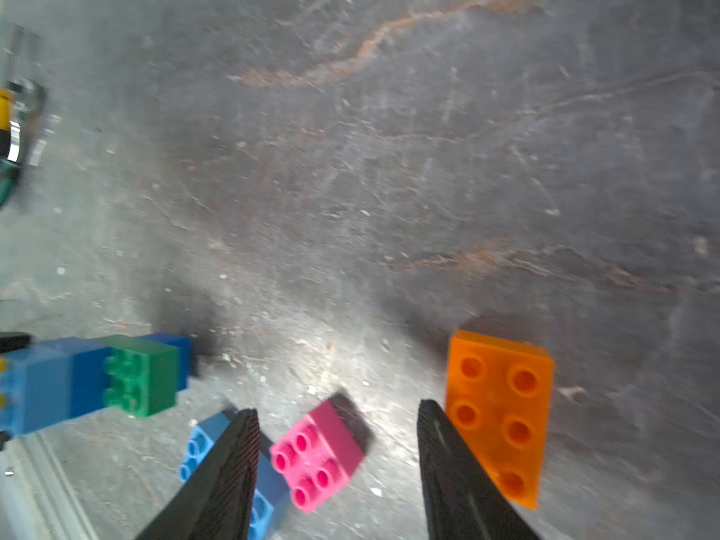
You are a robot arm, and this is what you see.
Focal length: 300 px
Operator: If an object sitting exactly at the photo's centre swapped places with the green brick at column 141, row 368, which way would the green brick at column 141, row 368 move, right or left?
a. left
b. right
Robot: b. right
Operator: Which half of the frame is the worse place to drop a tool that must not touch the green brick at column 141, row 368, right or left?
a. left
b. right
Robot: a. left
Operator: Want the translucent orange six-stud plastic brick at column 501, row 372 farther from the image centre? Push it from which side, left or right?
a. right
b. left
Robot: b. left
